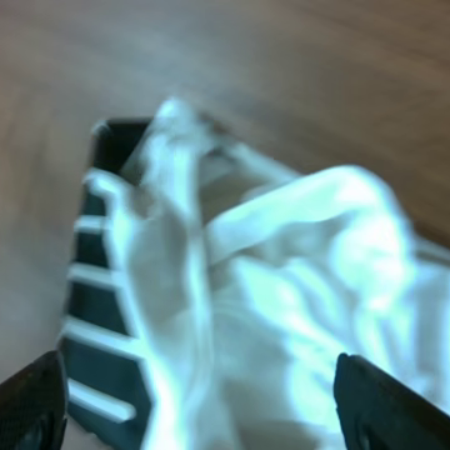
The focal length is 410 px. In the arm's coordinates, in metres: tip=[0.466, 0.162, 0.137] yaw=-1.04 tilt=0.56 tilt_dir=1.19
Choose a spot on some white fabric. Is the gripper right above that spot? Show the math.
White fabric: pixel (276, 273)
Going straight down, the gripper lands at: (291, 296)
Gap right in the image ≈ -0.008 m
Gap up in the image ≈ 0.010 m
Image right, in the arm's axes = (cos(yaw), sin(yaw)) = (cos(-1.04), sin(-1.04)) = (0.506, -0.862)
Image up, in the arm's axes = (-sin(yaw), cos(yaw)) = (0.862, 0.506)
Move = gap right · image right + gap up · image up = -0.008 · (0.506, -0.862) + 0.010 · (0.862, 0.506) = (0.005, 0.012) m
New position = tip + move = (0.466, 0.162) + (0.005, 0.012) = (0.471, 0.174) m
Distance to move = √(0.005² + 0.012²) = 0.013 m
Lined up (within 0.02 m)? 0.013 < 0.02, so yes
